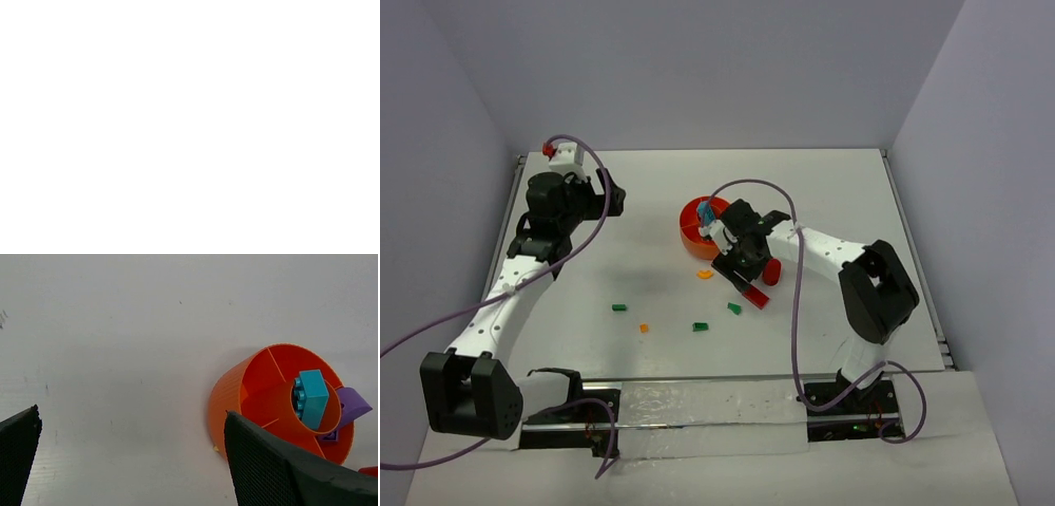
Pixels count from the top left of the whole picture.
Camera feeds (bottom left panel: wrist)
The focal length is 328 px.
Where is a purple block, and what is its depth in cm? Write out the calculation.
Location: (353, 404)
Edge pixels: (343, 409), (372, 408)
Apparent span = √((372 − 343)² + (409 − 408)²) = 29 px
Actual span ≈ 3.1 cm
Distance = focal length × actual span / apparent span = 328 × 3.1 / 29 = 35.1 cm
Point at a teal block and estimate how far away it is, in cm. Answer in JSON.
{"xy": [313, 395], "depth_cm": 29.6}
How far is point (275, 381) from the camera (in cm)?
36.1
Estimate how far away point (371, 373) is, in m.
0.52
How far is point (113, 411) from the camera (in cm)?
39.2
